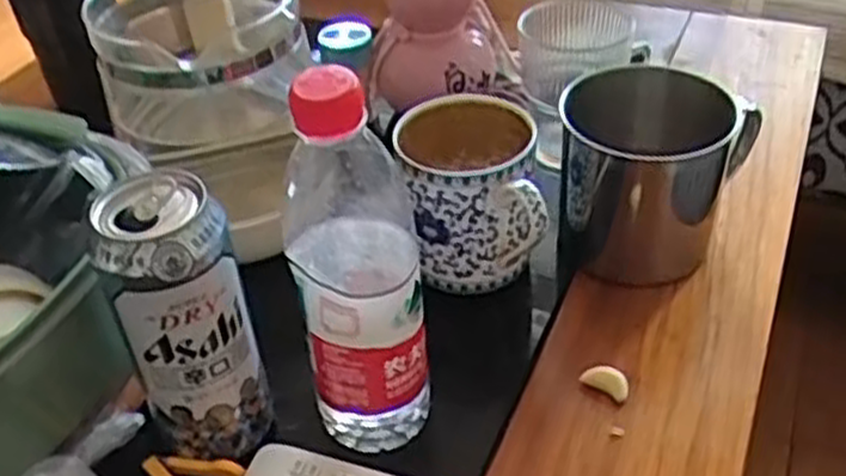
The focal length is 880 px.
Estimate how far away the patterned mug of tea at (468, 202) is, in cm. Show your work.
Endpoints: (469, 93), (469, 294)
Real size ≈ 13.3 cm
Size in pixels = 294 - 93 = 201 px
Distance from the camera = focal length * real size / size in pixels = 880 * 13.3 / 201 = 58.2 cm
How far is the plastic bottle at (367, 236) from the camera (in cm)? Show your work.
Endpoints: (332, 64), (372, 453)
Real size ≈ 20.1 cm
Size in pixels = sqrt((372 - 332)^2 + (453 - 64)^2) = 391 px
Distance from the camera = focal length * real size / size in pixels = 880 * 20.1 / 391 = 45.2 cm
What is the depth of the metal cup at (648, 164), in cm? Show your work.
Endpoints: (656, 64), (656, 284)
Real size ≈ 15.4 cm
Size in pixels = 284 - 64 = 220 px
Distance from the camera = focal length * real size / size in pixels = 880 * 15.4 / 220 = 61.6 cm
